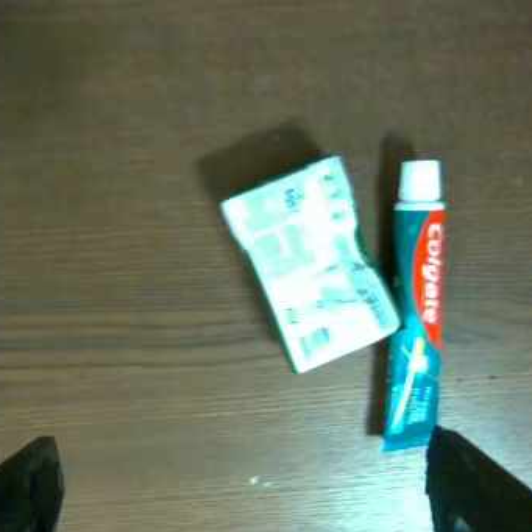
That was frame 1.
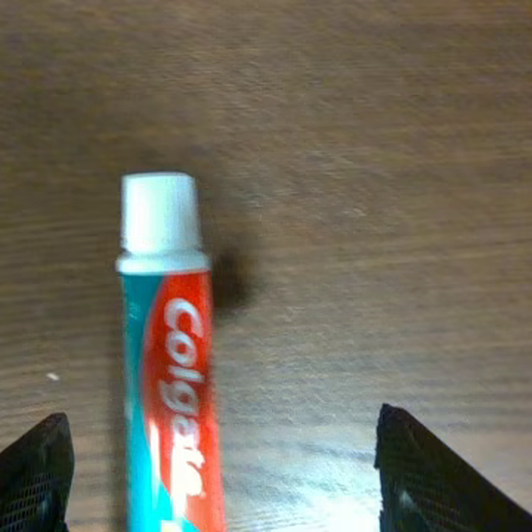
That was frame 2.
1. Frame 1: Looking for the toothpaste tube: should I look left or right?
Right.
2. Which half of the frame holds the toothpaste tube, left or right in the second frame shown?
Left.
